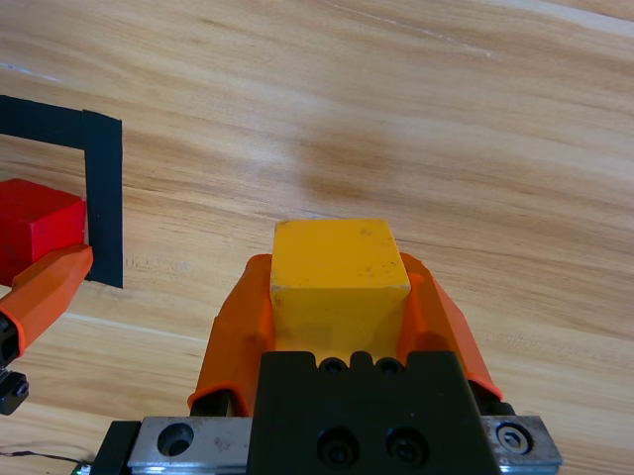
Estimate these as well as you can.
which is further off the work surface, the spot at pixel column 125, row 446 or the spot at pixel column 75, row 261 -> The spot at pixel column 125, row 446 is higher.
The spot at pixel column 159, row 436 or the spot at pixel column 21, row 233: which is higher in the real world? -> It's the spot at pixel column 159, row 436.
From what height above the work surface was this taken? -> The camera is at 0.198 m.
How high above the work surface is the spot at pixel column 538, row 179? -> Its height is 0.000 m.
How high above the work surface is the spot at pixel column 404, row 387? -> Its height is 0.141 m.
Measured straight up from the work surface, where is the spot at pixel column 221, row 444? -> Its height is 0.148 m.
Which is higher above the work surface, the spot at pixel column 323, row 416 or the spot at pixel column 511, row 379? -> It's the spot at pixel column 323, row 416.
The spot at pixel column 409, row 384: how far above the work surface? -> Its height is 0.140 m.
